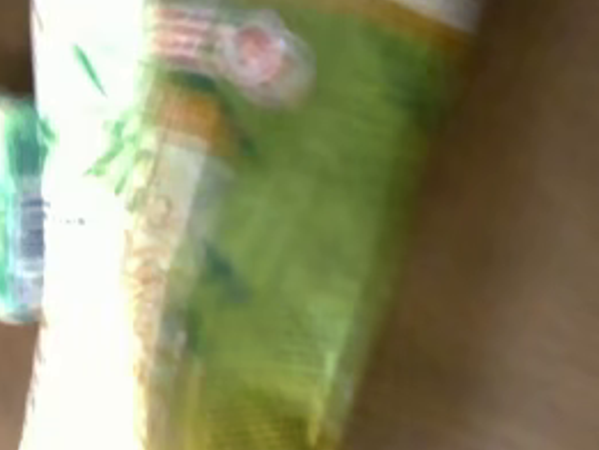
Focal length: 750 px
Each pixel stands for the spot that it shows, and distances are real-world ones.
**distance from the point at (x=313, y=67) to the point at (x=42, y=292)? Roughly is fine.**
approx. 15 centimeters

**Which sits closer to the camera, the point at (x=42, y=292) or the point at (x=58, y=396), in this frame?**
the point at (x=58, y=396)

**How much distance separates the camera from the point at (x=193, y=336)? Roughly is fine.**
approx. 15 centimeters

**what depth is the point at (x=515, y=370) at
Roughly is fine.**
approx. 16 centimeters

**What distance is there between the point at (x=58, y=396) and the point at (x=515, y=370)? Roughly is fine.**
approx. 13 centimeters

**Along the viewing direction, how far away is the point at (x=313, y=67)? Roughly is fine.**
approx. 15 centimeters

**The point at (x=232, y=428) and the point at (x=531, y=150): distance? Roughly is fine.**
approx. 9 centimeters

